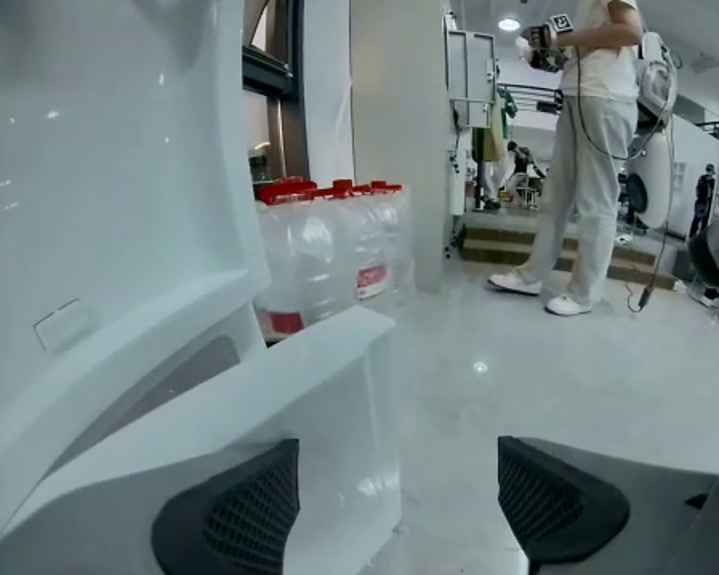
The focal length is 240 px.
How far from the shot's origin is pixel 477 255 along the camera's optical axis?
1622 millimetres

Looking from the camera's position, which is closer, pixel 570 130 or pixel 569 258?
pixel 570 130

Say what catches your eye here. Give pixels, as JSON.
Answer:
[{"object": "door", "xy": [327, 415]}]

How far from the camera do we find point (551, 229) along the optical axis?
2.667 feet

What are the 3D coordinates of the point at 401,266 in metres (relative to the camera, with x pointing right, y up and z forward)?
(0.171, 0.089, 0.998)

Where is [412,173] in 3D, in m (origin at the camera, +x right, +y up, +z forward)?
(0.221, 0.510, 1.025)

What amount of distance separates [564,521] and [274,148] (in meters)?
1.476

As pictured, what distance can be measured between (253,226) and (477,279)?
1.312m

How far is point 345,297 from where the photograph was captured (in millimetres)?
580

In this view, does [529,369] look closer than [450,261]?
Yes

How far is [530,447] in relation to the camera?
0.054 m

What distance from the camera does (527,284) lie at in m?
0.995

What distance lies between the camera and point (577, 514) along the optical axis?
0.086 ft

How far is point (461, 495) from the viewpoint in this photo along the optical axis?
0.309 meters

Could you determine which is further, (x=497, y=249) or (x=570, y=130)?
(x=497, y=249)

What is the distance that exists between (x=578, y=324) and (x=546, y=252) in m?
0.341

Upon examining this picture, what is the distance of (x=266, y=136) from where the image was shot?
1.170m

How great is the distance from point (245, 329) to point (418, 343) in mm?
635
